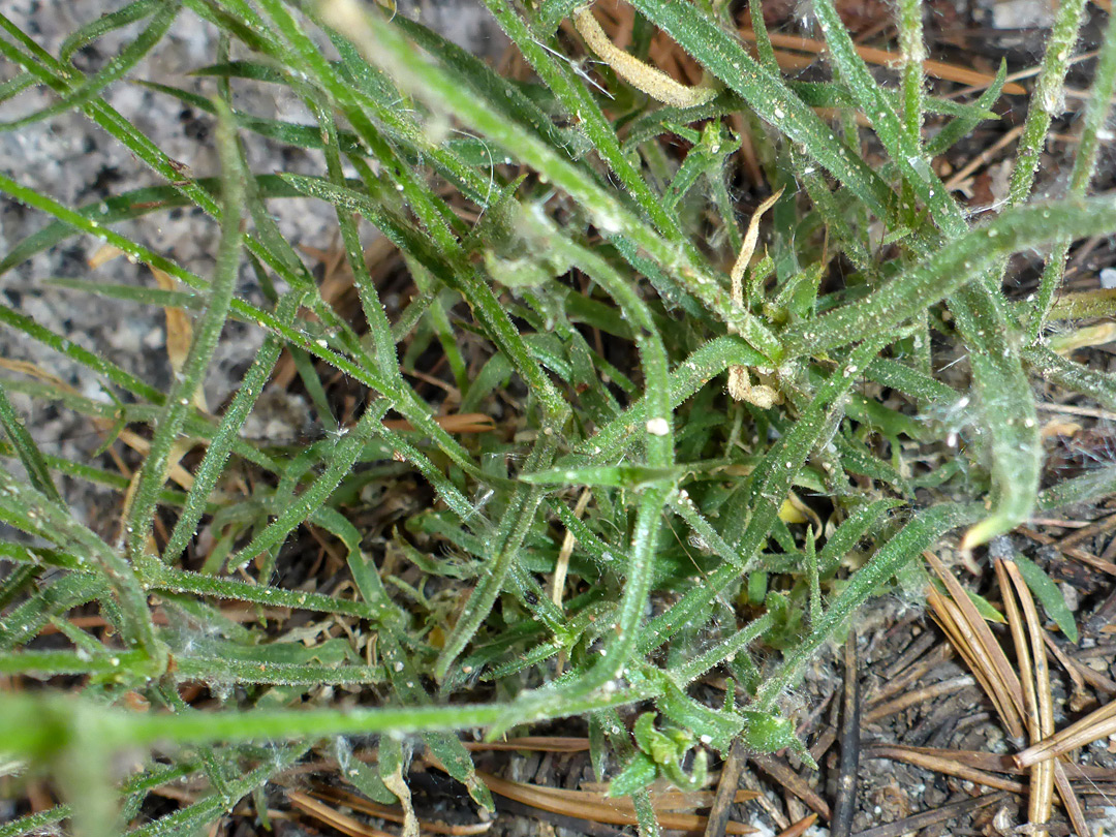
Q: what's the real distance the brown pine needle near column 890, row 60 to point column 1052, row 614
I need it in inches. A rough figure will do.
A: roughly 3 in
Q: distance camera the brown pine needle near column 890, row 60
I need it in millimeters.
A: roughly 168 mm
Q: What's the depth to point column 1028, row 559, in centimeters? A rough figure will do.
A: roughly 15 cm
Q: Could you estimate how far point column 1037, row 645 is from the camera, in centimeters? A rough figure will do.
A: roughly 14 cm
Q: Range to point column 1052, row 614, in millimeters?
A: roughly 144 mm
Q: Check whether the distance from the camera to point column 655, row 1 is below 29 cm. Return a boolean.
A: true
